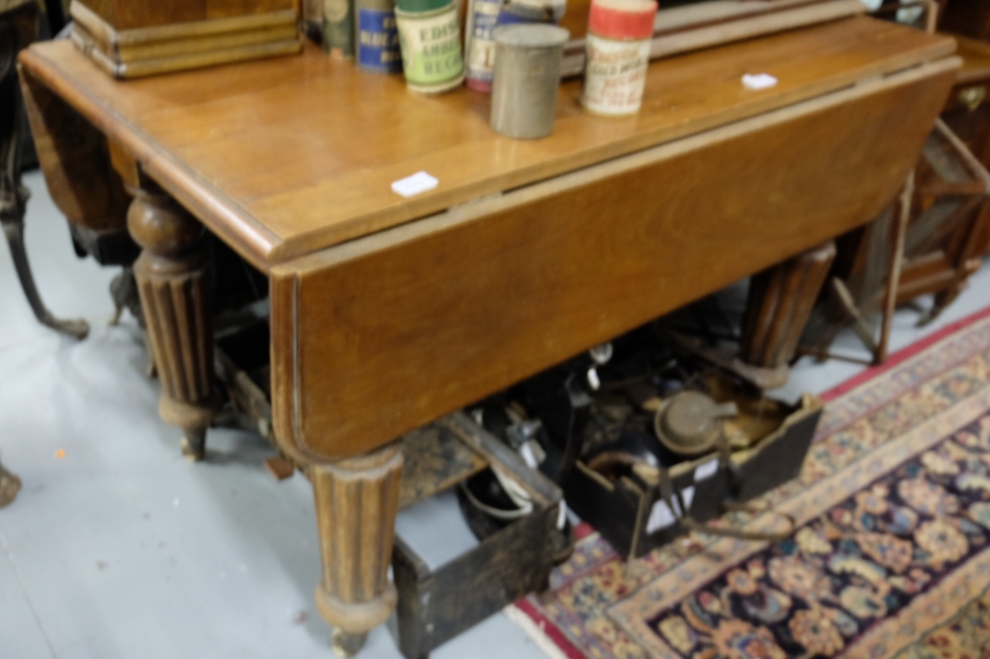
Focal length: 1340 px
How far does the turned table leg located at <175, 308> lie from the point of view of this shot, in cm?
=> 188.4 cm.
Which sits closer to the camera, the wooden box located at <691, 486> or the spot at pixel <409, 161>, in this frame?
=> The spot at pixel <409, 161>.
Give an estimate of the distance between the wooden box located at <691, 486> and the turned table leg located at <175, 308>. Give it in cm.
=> 78.5 cm.
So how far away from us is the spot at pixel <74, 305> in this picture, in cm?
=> 246.4 cm.
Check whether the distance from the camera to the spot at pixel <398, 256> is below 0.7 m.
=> No.
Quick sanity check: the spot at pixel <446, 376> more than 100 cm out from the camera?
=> Yes.
